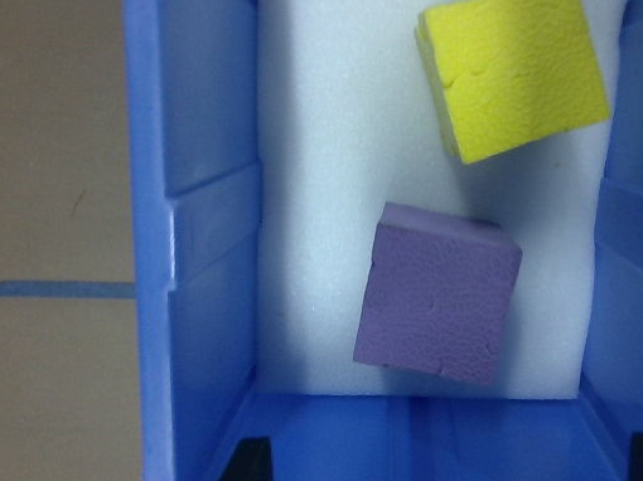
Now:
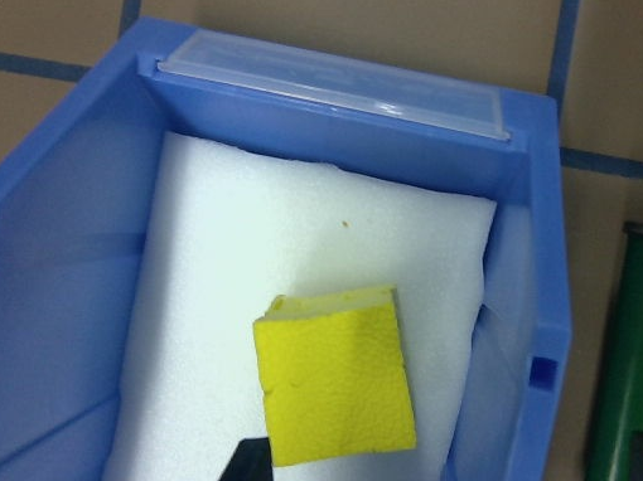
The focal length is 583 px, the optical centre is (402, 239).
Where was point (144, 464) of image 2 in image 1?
[299, 227]
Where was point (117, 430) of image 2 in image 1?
[266, 197]
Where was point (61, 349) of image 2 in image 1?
[216, 83]
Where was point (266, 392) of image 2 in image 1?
[446, 86]
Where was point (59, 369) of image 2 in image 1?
[218, 106]
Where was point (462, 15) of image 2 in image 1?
out of view
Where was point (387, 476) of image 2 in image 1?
[545, 202]
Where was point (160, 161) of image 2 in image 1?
out of view
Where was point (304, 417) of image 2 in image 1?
[490, 106]
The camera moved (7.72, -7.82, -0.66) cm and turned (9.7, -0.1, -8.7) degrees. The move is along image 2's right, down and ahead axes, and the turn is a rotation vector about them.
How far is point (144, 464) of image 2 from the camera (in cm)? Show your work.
Same point in image 1: (299, 227)
Lens distortion: small
Corrected for the turn = (299, 227) rotated by (-9.7, 0.1, 8.7) degrees = (295, 310)
Shift in y = 310 − 464 = -154 px
Pixels from centre = 310 − 239 = 71 px
Depth = (focal length × move down − pixels from centre × move ahead) / shift = (583 × (-7.82) − 71 × (-0.66)) / (-154) = (-4559.06 − (-46.86)) / (-154) = -4512.2 / (-154) = 29.3 cm
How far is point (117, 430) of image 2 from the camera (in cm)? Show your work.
Same point in image 1: (266, 197)
Lens distortion: small
Corrected for the turn = (266, 197) rotated by (-9.7, 0.1, 8.7) degrees = (268, 276)
Shift in y = 276 − 430 = -154 px
Pixels from centre = 276 − 239 = 37 px
Depth = (focal length × move down − pixels from centre × move ahead) / shift = (583 × (-7.82) − 37 × (-0.66)) / (-154) = (-4559.06 − (-24.42)) / (-154) = -4534.64 / (-154) = 29.4 cm
